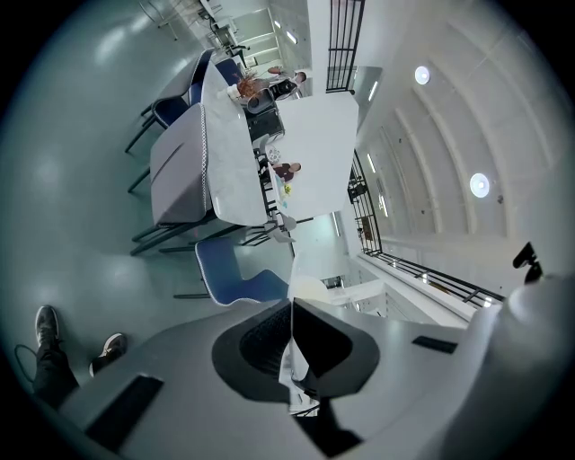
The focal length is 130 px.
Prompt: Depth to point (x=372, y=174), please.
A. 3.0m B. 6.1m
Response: B

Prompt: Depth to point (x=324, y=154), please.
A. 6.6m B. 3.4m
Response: B

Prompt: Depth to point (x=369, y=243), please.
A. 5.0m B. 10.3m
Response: A

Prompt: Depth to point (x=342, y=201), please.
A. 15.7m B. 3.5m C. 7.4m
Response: B

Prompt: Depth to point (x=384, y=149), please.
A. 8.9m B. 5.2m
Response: B

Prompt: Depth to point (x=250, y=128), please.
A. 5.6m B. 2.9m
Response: B

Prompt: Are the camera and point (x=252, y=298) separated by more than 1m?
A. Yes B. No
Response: B

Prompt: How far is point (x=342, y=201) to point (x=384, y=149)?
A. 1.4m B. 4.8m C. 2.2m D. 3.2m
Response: B

